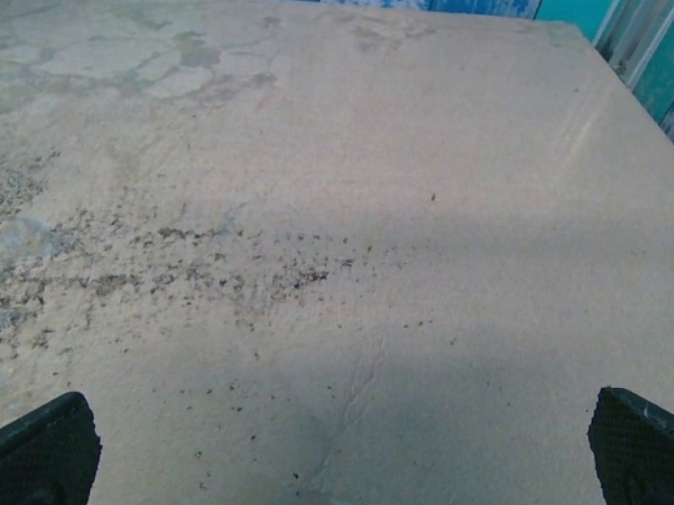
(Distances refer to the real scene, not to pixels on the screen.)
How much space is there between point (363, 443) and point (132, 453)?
77 millimetres

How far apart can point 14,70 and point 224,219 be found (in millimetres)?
174

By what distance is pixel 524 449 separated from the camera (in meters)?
0.18

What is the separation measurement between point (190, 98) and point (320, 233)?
0.416 ft

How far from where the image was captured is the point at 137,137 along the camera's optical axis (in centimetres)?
26.9

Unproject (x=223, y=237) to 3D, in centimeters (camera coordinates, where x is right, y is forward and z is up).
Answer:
(-5.1, 23.1, 0.7)

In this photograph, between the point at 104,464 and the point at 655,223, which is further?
the point at 655,223

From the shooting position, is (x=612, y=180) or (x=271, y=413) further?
(x=612, y=180)

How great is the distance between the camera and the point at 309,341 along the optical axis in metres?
0.20

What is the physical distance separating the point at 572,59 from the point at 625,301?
0.24 meters

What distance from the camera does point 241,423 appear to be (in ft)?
0.58

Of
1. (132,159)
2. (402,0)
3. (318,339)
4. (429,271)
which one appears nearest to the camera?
(318,339)

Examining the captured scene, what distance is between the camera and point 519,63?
14.82 inches

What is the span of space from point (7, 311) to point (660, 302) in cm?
28.0

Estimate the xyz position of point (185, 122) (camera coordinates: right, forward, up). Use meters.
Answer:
(-0.084, 0.282, 0.072)

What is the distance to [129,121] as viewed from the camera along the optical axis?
27.7 cm

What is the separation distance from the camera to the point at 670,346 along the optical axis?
0.22 m

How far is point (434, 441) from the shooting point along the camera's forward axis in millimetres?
181

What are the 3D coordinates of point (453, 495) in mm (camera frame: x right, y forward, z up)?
(39, 170, -81)

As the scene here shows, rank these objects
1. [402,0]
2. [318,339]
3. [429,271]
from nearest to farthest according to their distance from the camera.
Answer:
1. [318,339]
2. [429,271]
3. [402,0]

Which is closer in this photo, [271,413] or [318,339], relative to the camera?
[271,413]

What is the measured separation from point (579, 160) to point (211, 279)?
0.23 m

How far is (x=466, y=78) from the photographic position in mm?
351
